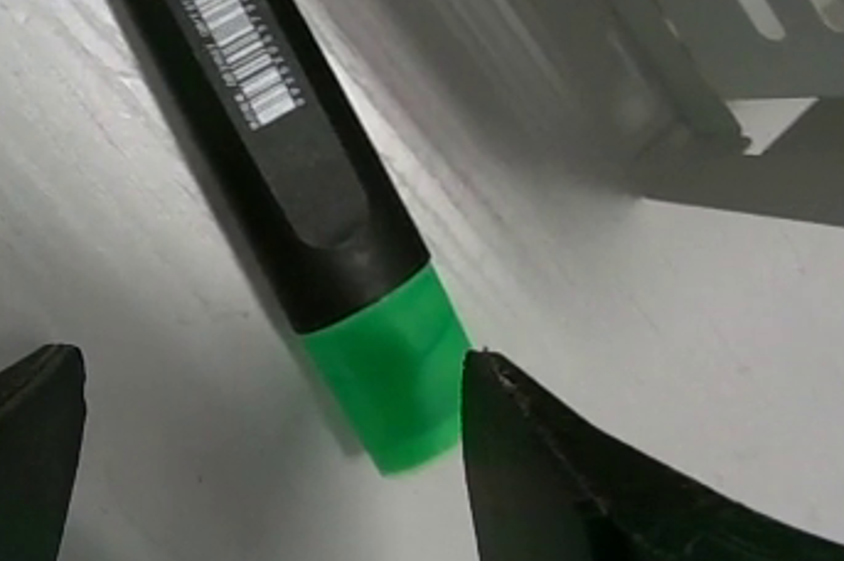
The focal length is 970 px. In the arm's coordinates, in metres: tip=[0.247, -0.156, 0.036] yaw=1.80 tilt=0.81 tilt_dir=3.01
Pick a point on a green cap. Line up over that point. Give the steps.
Green cap: at (387, 360)
Going straight down, the gripper lands at: (224, 332)
Gap right in the image ≈ 0.024 m
Gap up in the image ≈ -0.004 m
Image right, in the arm's axes = (cos(yaw), sin(yaw)) = (cos(1.80), sin(1.80)) = (-0.227, 0.974)
Image up, in the arm's axes = (-sin(yaw), cos(yaw)) = (-0.974, -0.227)
Move = gap right * image right + gap up * image up = 0.024 * (-0.227, 0.974) + (-0.004) * (-0.974, -0.227) = (-0.002, 0.024) m
Goal = tip + move = (0.247, -0.156) + (-0.002, 0.024) = (0.245, -0.132) m
Length of the move = sqrt((-0.002)^2 + 0.024^2) = 0.024 m
Lined up already (within 0.02 m)? 0.024 >= 0.02, so no
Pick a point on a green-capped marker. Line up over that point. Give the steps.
Green-capped marker: at (230, 40)
Going straight down, the gripper lands at: (224, 332)
Gap right in the image ≈ -0.002 m
Gap up in the image ≈ 0.050 m
Image right, in the arm's axes = (cos(yaw), sin(yaw)) = (cos(1.80), sin(1.80)) = (-0.227, 0.974)
Image up, in the arm's axes = (-sin(yaw), cos(yaw)) = (-0.974, -0.227)
Move = gap right * image right + gap up * image up = -0.002 * (-0.227, 0.974) + 0.050 * (-0.974, -0.227) = (-0.048, -0.013) m
Goal = tip + move = (0.247, -0.156) + (-0.048, -0.013) = (0.199, -0.169) m
Length of the move = sqrt((-0.048)^2 + (-0.013)^2) = 0.050 m
Lined up already (within 0.02 m)? 0.050 >= 0.02, so no
